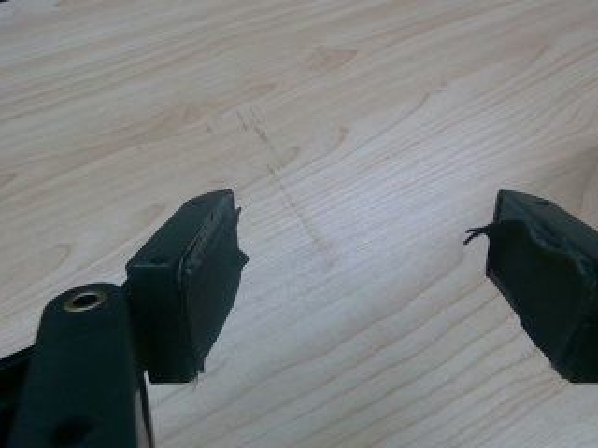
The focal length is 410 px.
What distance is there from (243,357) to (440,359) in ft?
0.291

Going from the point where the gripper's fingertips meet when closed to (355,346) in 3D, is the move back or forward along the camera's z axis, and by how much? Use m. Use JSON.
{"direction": "forward", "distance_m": 0.074}

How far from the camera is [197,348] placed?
8.0 cm

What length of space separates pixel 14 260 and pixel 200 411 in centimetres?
12.8

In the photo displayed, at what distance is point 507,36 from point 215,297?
0.311m

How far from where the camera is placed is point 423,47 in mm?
289

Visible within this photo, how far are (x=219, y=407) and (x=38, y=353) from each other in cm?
12.9

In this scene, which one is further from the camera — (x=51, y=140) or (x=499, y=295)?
(x=51, y=140)

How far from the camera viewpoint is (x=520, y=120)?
0.817 ft

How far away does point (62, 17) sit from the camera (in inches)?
12.78

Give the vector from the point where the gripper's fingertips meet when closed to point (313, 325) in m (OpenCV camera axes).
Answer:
(-0.013, 0.046, 0.081)

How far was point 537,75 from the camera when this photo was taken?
26.9 cm

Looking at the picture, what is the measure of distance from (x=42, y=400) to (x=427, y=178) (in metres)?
0.212

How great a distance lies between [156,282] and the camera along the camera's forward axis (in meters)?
0.074

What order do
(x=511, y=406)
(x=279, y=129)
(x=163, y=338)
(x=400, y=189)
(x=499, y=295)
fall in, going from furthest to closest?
(x=279, y=129)
(x=400, y=189)
(x=499, y=295)
(x=511, y=406)
(x=163, y=338)

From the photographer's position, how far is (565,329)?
2.85 inches

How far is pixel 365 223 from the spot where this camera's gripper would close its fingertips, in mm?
108

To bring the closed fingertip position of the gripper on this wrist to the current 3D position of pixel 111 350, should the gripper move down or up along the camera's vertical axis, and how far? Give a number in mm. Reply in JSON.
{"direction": "down", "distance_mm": 16}

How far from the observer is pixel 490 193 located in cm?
22.2

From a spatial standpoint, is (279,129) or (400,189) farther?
(279,129)

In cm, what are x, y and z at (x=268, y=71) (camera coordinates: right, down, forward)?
(-2.1, -10.5, 28.3)

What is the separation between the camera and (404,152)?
24.0 centimetres

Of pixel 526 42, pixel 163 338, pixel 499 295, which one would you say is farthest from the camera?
pixel 526 42

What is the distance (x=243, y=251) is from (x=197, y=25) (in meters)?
0.199

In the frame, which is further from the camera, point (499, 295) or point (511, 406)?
point (499, 295)

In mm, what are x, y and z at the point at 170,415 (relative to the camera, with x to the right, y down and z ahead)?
(-54, 81, 176)

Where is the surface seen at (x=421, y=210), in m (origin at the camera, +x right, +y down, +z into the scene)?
(0.068, -0.008, 0.219)
